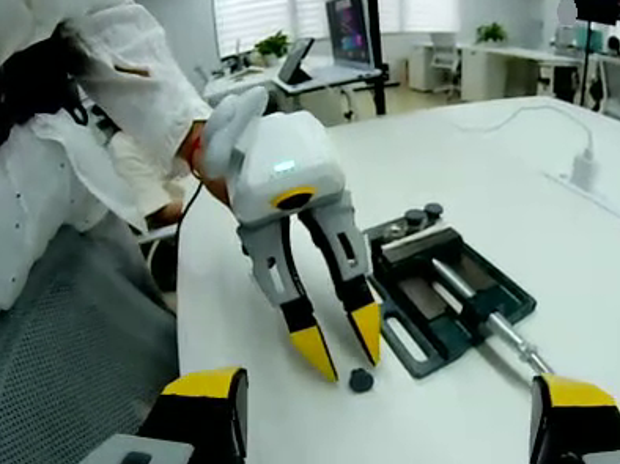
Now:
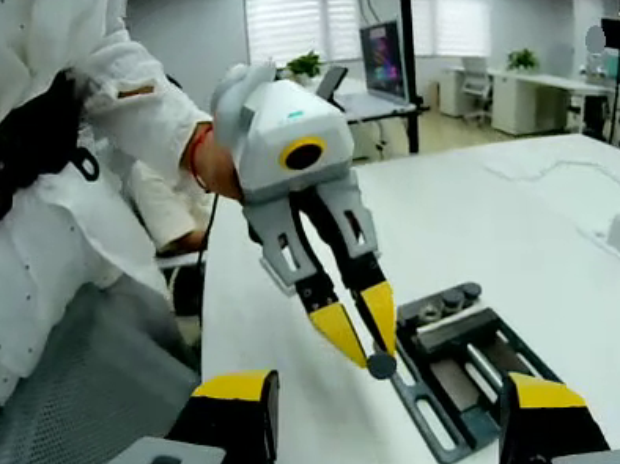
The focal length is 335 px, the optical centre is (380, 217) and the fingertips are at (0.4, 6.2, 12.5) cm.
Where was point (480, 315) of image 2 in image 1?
[442, 233]
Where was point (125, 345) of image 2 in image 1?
[102, 284]
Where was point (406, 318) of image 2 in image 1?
[373, 239]
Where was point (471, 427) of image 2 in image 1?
[441, 336]
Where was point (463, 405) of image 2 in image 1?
[431, 314]
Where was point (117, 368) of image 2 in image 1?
[93, 306]
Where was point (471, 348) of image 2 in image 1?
[436, 262]
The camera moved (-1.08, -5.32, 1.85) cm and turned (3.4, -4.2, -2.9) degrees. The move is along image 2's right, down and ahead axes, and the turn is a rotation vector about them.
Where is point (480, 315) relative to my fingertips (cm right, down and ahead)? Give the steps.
In image 1: (442, 233)
Lens distortion: too large to triangulate
Depth by eye ≈ 29.1 cm
Right of the camera ≈ 9.3 cm
Down from the camera ≈ 9.1 cm
From the fingertips = (right, down, depth) − fingertips = (9.3, 9.1, 29.1) − (0.4, 6.2, 12.5) = (8.9, 2.9, 16.6) cm
Would closing now pinch that exact spot? no
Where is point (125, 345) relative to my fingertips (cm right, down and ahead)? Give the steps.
In image 1: (102, 284)
Lens distortion: too large to triangulate
Depth by eye ≈ 21.9 cm
Right of the camera ≈ -22.8 cm
Down from the camera ≈ 11.4 cm
From the fingertips = (right, down, depth) − fingertips = (-22.8, 11.4, 21.9) − (0.4, 6.2, 12.5) = (-23.2, 5.2, 9.4) cm
Would closing now pinch that exact spot? no
